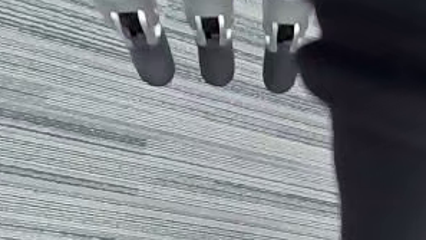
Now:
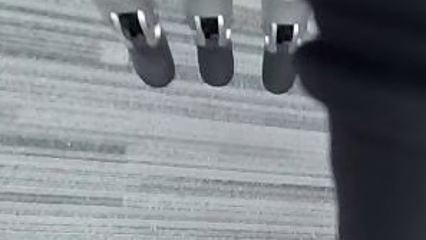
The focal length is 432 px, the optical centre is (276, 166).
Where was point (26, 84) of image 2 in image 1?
[58, 67]
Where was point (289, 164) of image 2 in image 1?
[295, 176]
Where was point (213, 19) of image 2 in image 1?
on the gripper
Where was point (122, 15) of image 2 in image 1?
on the gripper
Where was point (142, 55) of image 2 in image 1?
on the gripper
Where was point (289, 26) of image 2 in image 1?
on the gripper
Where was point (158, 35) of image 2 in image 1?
on the gripper
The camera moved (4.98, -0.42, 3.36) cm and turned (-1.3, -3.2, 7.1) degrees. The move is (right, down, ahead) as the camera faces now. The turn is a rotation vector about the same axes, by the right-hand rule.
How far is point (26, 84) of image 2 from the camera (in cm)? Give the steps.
In image 1: (58, 67)
Lens distortion: small
Corrected for the turn = (58, 67) rotated by (1.3, 3.2, -7.1) degrees = (76, 85)
Shift in x = 76 − 26 = 50 px
Pixels from centre = 76 − 276 = -200 px
Depth = (focal length × move right − pixels from centre × move ahead) / shift = (432 × 4.98 − (-200) × 3.36) / 50 = (2151.36 − (-672)) / 50 = 2823.36 / 50 = 56.5 cm
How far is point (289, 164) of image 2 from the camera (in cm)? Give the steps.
In image 1: (295, 176)
Lens distortion: small
Corrected for the turn = (295, 176) rotated by (1.3, 3.2, -7.1) degrees = (320, 162)
Shift in x = 320 − 289 = 31 px
Pixels from centre = 320 − 276 = 44 px
Depth = (focal length × move right − pixels from centre × move ahead) / shift = (432 × 4.98 − 44 × 3.36) / 31 = (2151.36 − 147.84) / 31 = 2003.52 / 31 = 64.6 cm
